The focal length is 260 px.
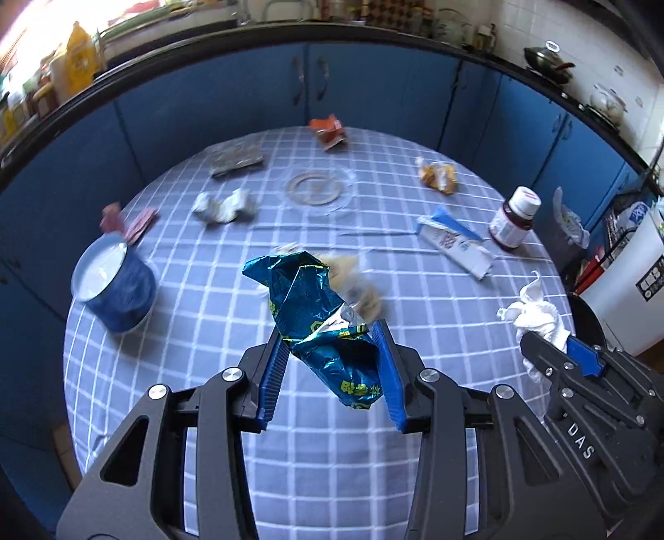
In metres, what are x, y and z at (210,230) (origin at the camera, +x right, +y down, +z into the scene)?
(-0.123, -0.038, 0.240)

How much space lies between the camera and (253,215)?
25.3cm

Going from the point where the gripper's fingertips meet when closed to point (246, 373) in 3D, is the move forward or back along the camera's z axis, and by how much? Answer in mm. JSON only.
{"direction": "back", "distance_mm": 55}

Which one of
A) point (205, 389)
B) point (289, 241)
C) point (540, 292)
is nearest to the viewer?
point (205, 389)

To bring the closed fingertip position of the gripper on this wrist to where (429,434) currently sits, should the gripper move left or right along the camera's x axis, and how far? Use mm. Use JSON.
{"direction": "right", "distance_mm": 25}

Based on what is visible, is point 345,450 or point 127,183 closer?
point 345,450

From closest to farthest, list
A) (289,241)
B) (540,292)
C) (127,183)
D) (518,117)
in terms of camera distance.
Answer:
(540,292) → (289,241) → (127,183) → (518,117)

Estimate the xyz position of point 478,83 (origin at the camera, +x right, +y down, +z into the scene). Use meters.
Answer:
(0.702, -0.877, 0.834)

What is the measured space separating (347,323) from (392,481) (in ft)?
0.42

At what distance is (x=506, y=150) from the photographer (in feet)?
3.30

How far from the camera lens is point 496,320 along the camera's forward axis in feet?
0.64

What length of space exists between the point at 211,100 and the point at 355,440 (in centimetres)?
51.0

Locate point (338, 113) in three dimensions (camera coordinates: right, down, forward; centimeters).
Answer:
(1.7, -38.3, 55.4)

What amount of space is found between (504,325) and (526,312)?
0.07 meters

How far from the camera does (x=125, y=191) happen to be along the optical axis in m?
0.34

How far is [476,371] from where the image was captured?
0.552ft

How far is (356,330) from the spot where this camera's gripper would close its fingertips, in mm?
35

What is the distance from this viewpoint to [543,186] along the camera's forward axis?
92.7 centimetres

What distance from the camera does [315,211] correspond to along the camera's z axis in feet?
0.85

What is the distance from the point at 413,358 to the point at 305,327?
0.141 feet

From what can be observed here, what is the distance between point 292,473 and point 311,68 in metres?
0.62

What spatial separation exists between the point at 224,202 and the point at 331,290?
0.656 feet

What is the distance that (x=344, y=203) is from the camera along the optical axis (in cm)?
26.8

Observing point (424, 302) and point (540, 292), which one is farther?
point (424, 302)

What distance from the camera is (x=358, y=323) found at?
0.336 ft

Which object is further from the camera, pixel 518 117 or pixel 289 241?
pixel 518 117

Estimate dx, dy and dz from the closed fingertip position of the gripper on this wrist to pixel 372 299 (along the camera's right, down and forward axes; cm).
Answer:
(3.2, -1.0, 6.4)
